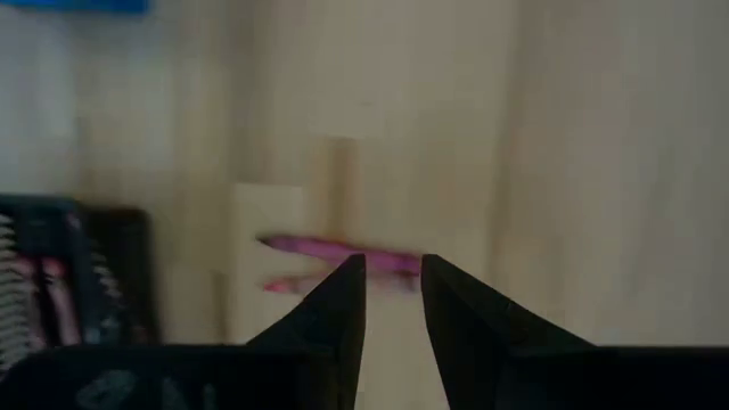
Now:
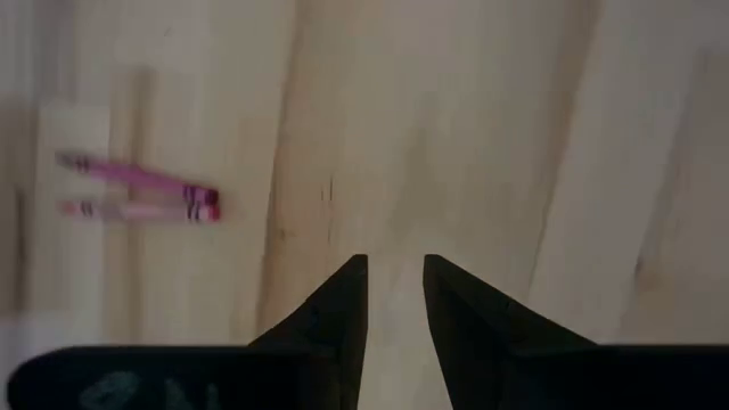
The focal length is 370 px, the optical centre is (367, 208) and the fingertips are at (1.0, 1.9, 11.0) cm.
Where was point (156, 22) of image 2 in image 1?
[353, 90]
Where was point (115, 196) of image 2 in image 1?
[318, 272]
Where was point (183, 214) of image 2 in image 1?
[395, 285]
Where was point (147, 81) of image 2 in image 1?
[346, 152]
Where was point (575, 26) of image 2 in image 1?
out of view
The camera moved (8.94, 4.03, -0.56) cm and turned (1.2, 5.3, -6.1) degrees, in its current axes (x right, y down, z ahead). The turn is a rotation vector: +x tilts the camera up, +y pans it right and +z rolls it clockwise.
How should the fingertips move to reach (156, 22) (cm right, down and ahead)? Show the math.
Match in image 1: (353, 90)
Lens distortion: small
Corrected for the turn = (353, 90) rotated by (-1.2, -5.3, 6.1) degrees = (331, 95)
Disparity in x = 331 - 156 = 175 px
Pixels from centre = 331 - 367 = -36 px
Depth = (focal length × move right - pixels from centre × move ahead) / disparity = (370 × 8.94 - (-36) × (-0.56)) / 175 = (3307.8 - 20.16) / 175 = 3287.64 / 175 = 18.8 cm
Right of the camera ≈ -10.8 cm
Down from the camera ≈ -9.6 cm
Offset = (right, down, depth) - fingertips = (-10.8, -9.6, 18.8) - (1.0, 1.9, 11.0) = (-11.8, -11.5, 7.8) cm
Between the fingers? no
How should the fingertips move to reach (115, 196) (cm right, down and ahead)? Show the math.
Match in image 1: (318, 272)
Lens distortion: small
Corrected for the turn = (318, 272) rotated by (-1.2, -5.3, 6.1) degrees = (275, 274)
Disparity in x = 275 - 115 = 160 px
Pixels from centre = 275 - 367 = -92 px
Depth = (focal length × move right - pixels from centre × move ahead) / disparity = (370 × 8.94 - (-92) × (-0.56)) / 160 = (3307.8 - 51.52) / 160 = 3256.28 / 160 = 20.4 cm
Right of the camera = (x - centre x) × depth / focal length = (115 - 367) × 20.4 / 370 = -13.9 cm
Down from the camera = (y - centre y) × depth / focal length = (196 - 208) × 20.4 / 370 = -0.7 cm
Offset = (right, down, depth) - fingertips = (-13.9, -0.7, 20.4) - (1.0, 1.9, 11.0) = (-14.9, -2.6, 9.4) cm
Between the fingers? no
